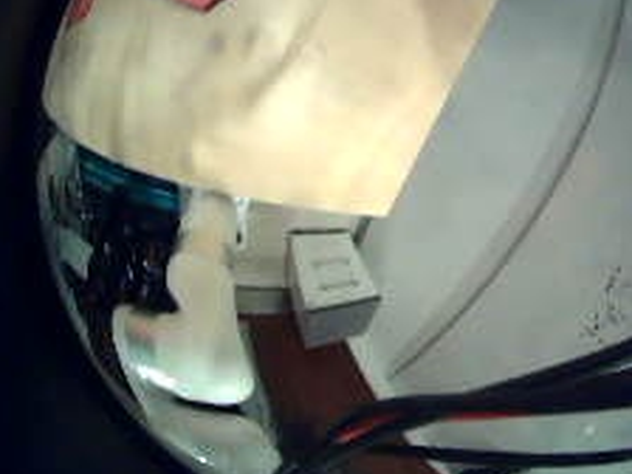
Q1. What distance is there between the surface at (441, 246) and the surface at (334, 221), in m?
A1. 0.767 meters

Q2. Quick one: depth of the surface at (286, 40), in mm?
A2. 211 millimeters

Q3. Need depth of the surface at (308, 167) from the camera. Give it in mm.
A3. 350 millimeters

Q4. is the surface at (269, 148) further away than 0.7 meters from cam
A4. no

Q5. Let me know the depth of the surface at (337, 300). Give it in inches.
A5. 44.2 inches

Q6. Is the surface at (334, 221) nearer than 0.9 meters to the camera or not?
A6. no

